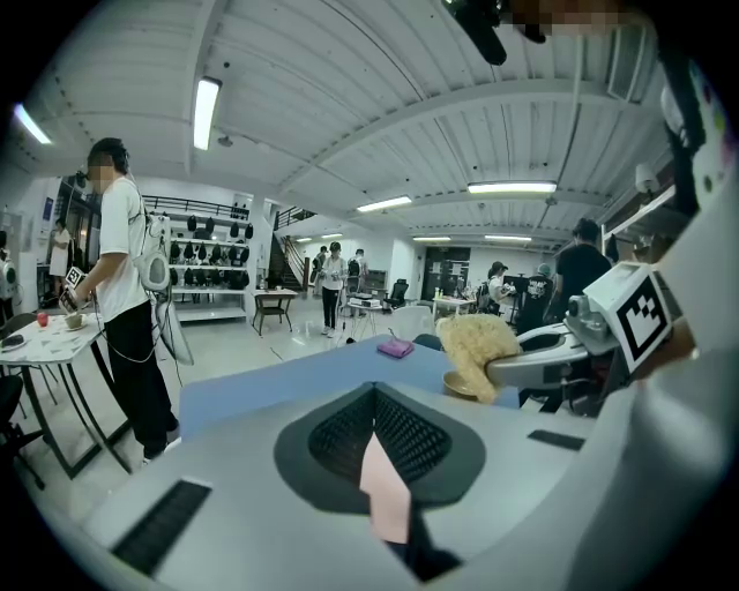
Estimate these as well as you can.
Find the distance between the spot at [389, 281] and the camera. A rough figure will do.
4.6 metres
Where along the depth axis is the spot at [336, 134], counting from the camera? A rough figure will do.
1.7 metres
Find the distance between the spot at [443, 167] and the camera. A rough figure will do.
2.1 metres
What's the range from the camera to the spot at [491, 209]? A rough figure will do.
2.9 metres
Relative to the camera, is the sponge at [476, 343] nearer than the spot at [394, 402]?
No
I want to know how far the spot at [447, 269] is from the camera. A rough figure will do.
4.6 metres
